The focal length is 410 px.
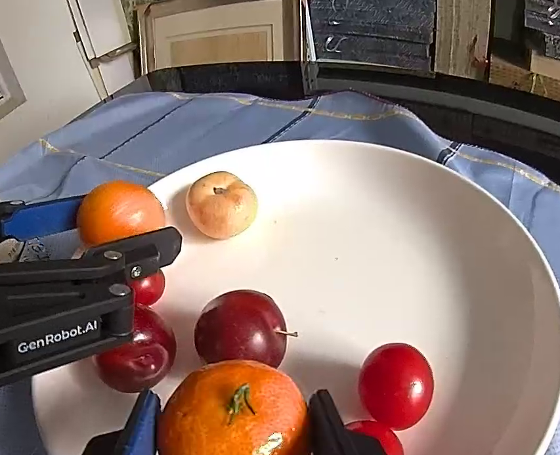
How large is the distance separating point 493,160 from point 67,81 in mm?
1411

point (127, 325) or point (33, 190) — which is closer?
point (127, 325)

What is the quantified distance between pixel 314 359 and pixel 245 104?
1.120ft

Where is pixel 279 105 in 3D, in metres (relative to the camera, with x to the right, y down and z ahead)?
(0.002, -0.136, 0.435)

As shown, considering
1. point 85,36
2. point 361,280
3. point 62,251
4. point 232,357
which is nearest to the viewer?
point 232,357

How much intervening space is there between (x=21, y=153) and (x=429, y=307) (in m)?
0.51

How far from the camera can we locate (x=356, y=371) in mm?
173

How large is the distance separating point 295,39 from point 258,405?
4.000 feet

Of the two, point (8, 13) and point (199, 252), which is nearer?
point (199, 252)

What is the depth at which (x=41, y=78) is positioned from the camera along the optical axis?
1161mm

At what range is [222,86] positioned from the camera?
52.7cm

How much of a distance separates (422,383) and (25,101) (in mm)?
1437

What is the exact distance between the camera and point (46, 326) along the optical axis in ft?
0.33

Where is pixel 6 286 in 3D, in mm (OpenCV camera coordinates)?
(-86, 16, 106)

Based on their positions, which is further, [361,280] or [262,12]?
[262,12]

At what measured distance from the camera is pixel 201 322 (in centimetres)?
16.4

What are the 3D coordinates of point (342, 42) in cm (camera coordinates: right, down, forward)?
(21.4, -61.1, 121.7)

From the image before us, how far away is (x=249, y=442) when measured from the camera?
91 millimetres

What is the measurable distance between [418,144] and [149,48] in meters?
1.38

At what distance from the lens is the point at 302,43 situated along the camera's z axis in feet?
3.89

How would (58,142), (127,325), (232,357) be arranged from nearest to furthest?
(127,325) → (232,357) → (58,142)

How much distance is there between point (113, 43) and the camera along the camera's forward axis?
1.36 metres

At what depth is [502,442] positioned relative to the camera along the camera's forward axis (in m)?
0.12
